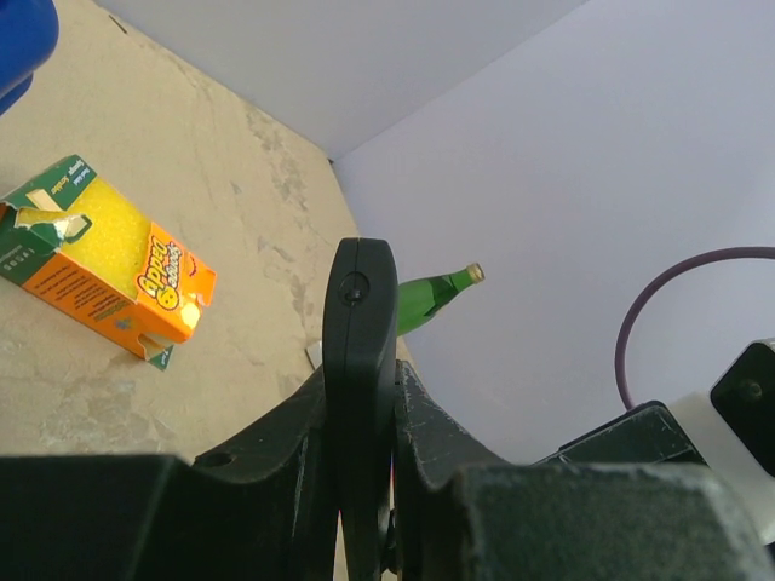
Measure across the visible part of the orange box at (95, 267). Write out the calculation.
Physical size: about 7.9 cm
Opposite edges: (60, 310), (142, 214)
Size in pixels = sqrt((142 - 60)^2 + (310 - 214)^2) = 126 px
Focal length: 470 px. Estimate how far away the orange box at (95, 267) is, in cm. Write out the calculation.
Distance = focal length * physical size / size in pixels = 470 * 7.9 / 126 = 29.5 cm
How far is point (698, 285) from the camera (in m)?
0.703
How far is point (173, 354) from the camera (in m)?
0.353
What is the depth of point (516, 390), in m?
0.784
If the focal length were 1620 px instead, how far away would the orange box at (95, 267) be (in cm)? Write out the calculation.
Distance = focal length * physical size / size in pixels = 1620 * 7.9 / 126 = 101.6 cm
